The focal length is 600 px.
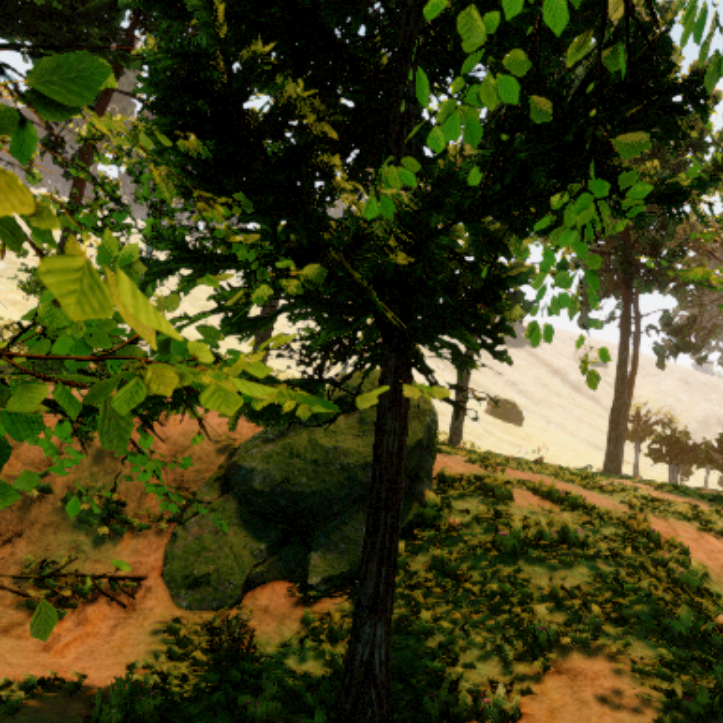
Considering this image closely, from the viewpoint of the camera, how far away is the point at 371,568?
278 inches

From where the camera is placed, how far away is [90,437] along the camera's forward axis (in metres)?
11.9

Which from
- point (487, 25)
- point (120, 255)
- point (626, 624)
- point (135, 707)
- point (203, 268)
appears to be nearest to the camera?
point (487, 25)

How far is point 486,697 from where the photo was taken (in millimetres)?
7260

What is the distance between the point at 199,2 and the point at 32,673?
7.96 metres

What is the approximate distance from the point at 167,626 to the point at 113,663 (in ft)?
3.23

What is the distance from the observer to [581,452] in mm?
61420

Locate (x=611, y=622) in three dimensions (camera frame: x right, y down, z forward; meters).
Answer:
(3.84, 4.02, 8.77)

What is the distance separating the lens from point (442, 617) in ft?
30.6

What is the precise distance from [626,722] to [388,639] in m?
3.01

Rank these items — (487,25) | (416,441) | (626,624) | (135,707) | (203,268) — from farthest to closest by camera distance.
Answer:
(416,441), (626,624), (135,707), (203,268), (487,25)

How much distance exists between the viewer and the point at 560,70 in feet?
99.1

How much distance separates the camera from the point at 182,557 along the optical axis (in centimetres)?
1055

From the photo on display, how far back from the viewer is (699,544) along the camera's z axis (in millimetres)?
13278

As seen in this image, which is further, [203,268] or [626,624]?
[626,624]

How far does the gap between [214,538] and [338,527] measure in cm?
222

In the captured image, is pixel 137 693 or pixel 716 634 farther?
pixel 716 634

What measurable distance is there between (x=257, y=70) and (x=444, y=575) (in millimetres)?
8862

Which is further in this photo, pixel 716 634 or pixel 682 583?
pixel 682 583

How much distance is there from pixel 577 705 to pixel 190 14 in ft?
32.2

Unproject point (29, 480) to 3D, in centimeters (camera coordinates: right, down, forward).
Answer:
(-123, 45, 229)

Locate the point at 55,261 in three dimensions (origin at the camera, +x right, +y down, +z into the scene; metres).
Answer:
(-0.35, -0.11, 0.71)

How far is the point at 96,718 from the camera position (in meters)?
6.52
